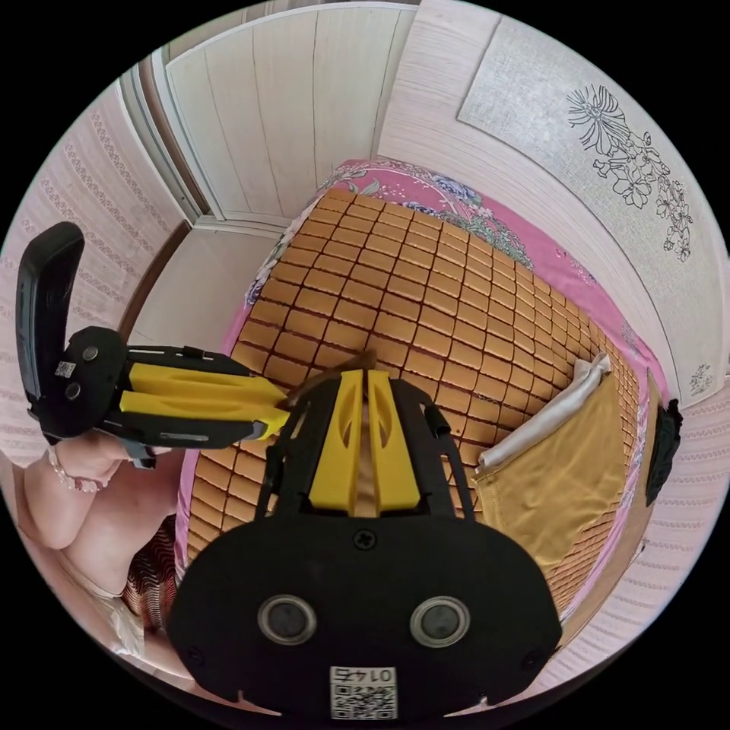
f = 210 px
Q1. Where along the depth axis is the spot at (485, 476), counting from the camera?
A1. 16.2 centimeters

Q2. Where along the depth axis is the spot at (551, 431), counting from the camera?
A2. 16.9 centimeters

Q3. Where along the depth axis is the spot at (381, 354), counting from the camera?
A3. 18.6 centimeters

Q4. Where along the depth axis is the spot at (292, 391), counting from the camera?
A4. 16.6 centimeters

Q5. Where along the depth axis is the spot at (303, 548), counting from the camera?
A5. 4.1 centimeters

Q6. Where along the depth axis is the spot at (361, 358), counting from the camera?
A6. 17.7 centimeters

